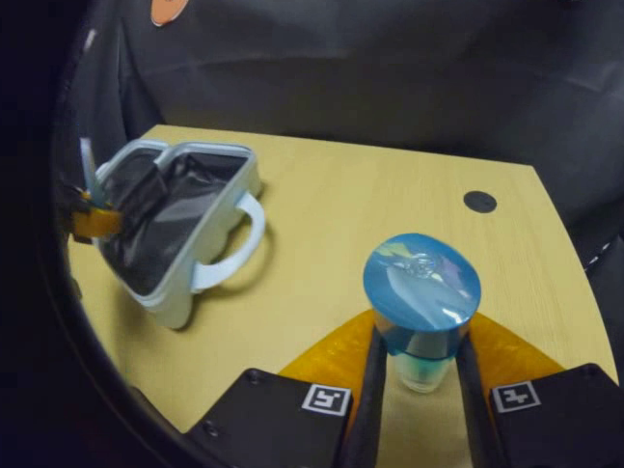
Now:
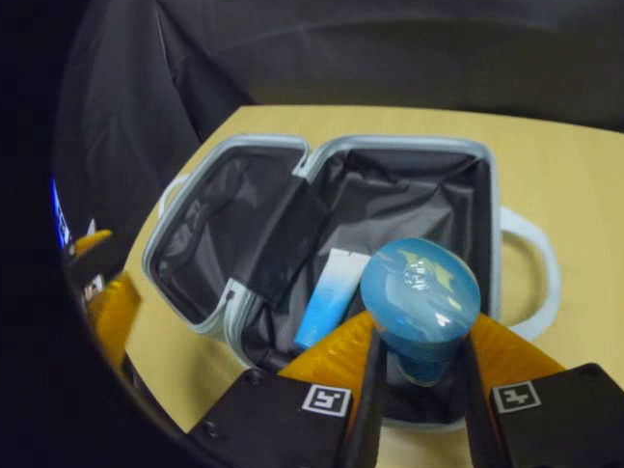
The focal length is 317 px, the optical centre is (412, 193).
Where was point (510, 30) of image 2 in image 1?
[316, 67]
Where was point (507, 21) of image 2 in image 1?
[313, 59]
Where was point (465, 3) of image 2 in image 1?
[281, 45]
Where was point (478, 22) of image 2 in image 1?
[291, 62]
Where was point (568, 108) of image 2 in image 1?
[375, 139]
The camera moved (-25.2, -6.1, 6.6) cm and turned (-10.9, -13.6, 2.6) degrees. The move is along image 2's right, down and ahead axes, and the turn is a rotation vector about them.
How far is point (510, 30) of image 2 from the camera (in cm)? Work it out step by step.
In image 1: (316, 67)
Lens distortion: too large to triangulate
Depth by eye ≈ 47.8 cm
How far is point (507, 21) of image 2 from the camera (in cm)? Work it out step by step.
In image 1: (313, 59)
Lens distortion: too large to triangulate
Depth by eye ≈ 46.5 cm
